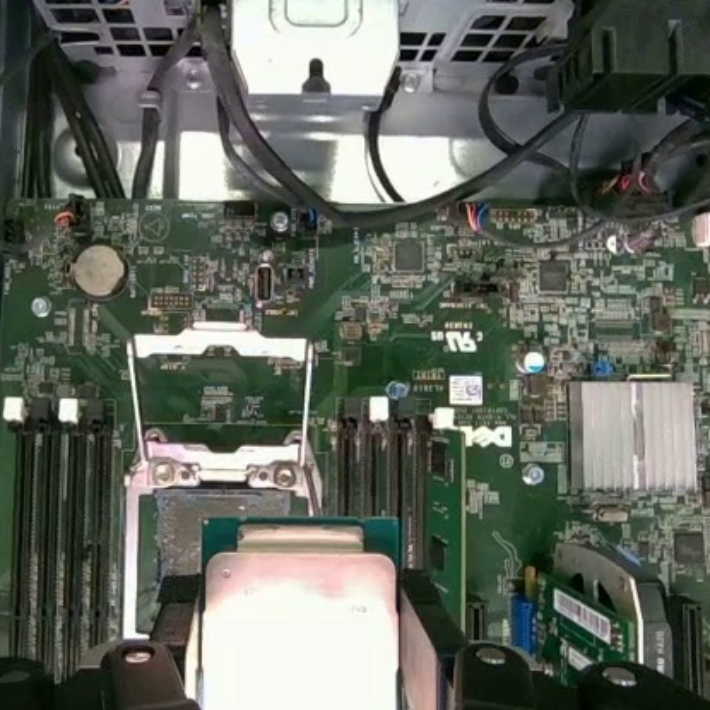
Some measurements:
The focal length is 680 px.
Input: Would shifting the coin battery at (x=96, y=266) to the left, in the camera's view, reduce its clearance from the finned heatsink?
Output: no
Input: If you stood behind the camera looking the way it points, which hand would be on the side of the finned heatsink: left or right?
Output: right
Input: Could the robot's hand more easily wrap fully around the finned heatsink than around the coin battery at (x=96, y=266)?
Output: no
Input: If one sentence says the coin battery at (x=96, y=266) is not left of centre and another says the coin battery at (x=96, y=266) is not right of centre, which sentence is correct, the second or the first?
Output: the second
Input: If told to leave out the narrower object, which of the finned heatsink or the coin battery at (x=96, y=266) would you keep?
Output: the finned heatsink
